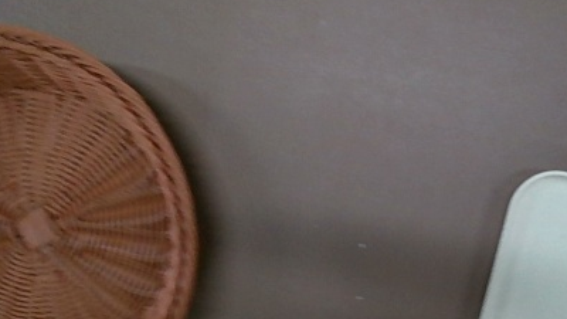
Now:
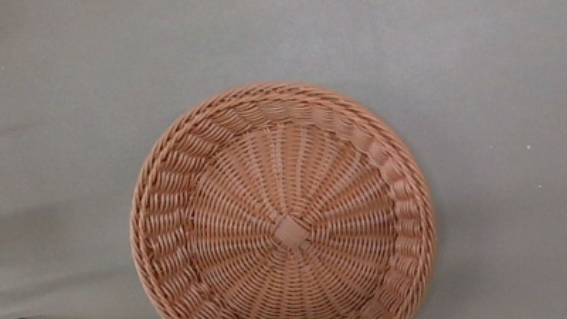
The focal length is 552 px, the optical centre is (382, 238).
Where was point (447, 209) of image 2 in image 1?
[239, 278]
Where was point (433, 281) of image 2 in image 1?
out of view
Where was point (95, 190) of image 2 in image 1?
out of view
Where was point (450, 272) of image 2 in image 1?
out of view
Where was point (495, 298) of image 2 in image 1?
out of view
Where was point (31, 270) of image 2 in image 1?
out of view
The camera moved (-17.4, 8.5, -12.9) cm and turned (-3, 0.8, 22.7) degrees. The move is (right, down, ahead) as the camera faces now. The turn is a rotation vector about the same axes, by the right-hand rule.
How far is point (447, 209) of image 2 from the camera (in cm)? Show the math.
Match in image 1: (239, 278)
Lens distortion: small
Without the rotation = (239, 278) rotated by (3, -0.8, -22.7) degrees = (253, 303)
Disparity in x = 253 − 447 = -194 px
Pixels from centre = 253 − 382 = -129 px
Depth = (focal length × move right − pixels from centre × move ahead) / disparity = (552 × (-17.4) − (-129) × (-12.9)) / (-194) = (-9604.8 − 1664.1) / (-194) = -11268.9 / (-194) = 58.1 cm
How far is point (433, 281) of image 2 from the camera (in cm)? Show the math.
Match in image 1: out of view, so can't triangulate
Depth ≈ 59.7 cm
